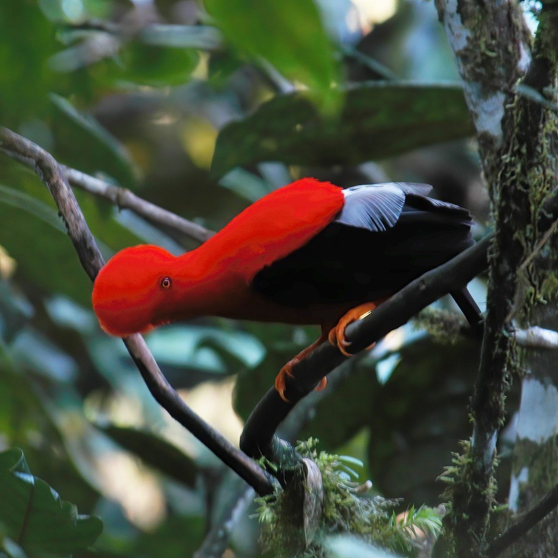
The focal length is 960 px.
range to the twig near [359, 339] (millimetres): 633
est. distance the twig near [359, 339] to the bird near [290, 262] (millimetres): 87
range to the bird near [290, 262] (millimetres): 686
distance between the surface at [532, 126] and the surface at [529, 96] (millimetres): 27
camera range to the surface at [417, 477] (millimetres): 1013
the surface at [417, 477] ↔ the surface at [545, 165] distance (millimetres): 467
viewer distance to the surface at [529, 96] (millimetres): 622
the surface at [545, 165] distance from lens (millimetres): 644
